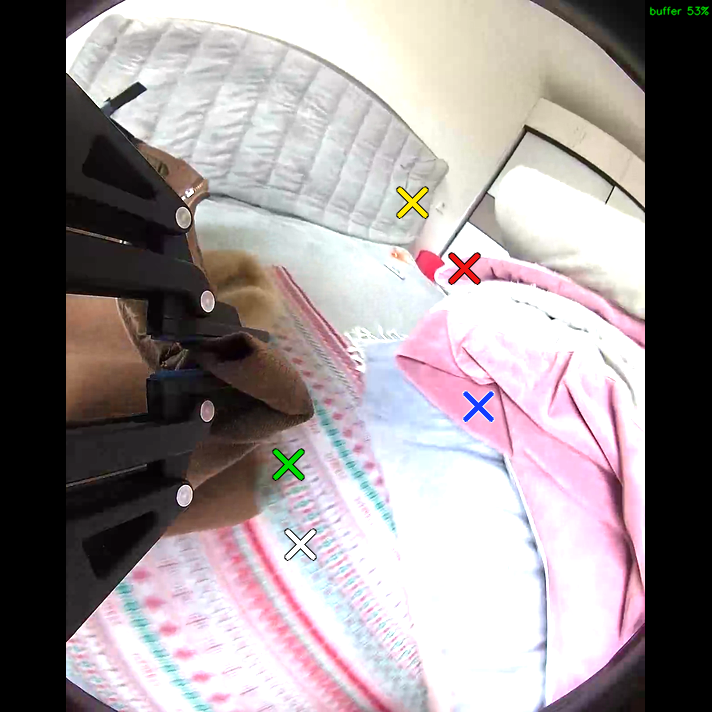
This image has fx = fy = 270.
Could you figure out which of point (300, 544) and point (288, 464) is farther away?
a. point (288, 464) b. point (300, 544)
a. point (288, 464)
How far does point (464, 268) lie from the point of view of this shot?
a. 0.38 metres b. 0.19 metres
a. 0.38 metres
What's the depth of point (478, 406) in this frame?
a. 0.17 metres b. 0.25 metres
b. 0.25 metres
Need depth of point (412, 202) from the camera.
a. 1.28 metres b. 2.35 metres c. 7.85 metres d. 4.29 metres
a. 1.28 metres
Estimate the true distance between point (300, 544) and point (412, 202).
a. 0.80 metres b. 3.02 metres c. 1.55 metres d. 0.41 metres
c. 1.55 metres
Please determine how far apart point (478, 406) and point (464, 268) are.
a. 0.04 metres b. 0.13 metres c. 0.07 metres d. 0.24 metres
d. 0.24 metres
